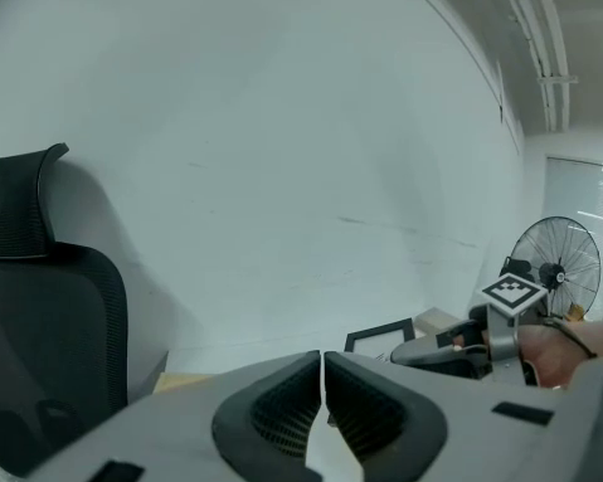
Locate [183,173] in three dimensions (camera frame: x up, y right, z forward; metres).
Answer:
(0.118, -0.203, 0.296)

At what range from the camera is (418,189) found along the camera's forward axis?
20.52 inches

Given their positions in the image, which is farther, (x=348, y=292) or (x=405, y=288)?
(x=405, y=288)

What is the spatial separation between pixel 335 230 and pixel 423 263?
1.357 feet

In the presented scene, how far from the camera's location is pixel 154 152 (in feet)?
0.882

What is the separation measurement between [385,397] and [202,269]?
1.181 feet

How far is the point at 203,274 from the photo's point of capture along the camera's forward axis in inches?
13.44

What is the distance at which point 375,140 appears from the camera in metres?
0.427

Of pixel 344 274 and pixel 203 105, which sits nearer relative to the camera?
pixel 203 105

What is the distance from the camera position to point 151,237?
0.963 ft

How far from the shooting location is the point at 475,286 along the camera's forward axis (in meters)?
0.943

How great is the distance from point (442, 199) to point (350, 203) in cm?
43.4

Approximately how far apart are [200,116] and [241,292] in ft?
1.111

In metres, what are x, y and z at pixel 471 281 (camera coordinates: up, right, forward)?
(-0.232, 1.032, 0.881)

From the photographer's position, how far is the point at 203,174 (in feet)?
1.015

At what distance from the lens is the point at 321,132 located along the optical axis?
0.374 m

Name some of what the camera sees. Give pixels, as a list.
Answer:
- standing fan (559, 264)
